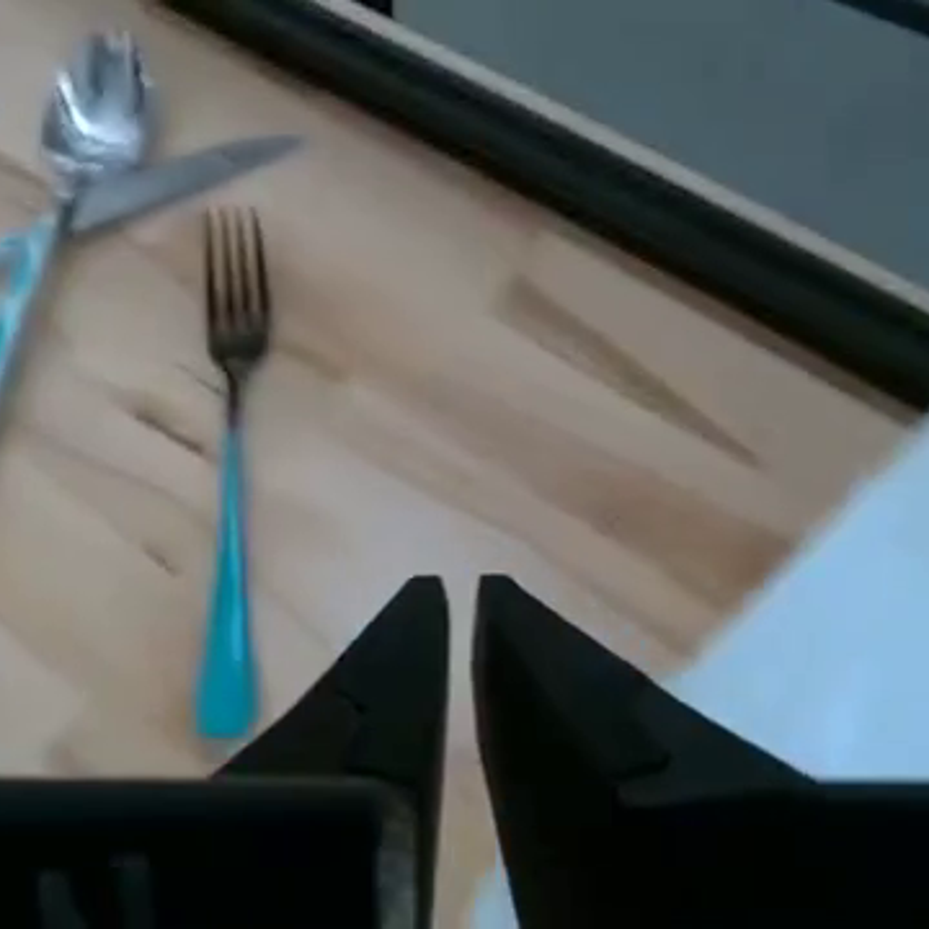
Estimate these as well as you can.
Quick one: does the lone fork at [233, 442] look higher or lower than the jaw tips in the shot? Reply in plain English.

In the shot, the lone fork at [233, 442] appears higher than the jaw tips.

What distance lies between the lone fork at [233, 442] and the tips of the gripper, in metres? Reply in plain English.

Looks like 0.176 metres.

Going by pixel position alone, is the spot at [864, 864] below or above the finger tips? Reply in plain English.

In the 2D image, the spot at [864, 864] is below the finger tips.

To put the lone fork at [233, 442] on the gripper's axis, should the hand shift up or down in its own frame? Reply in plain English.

It's down.

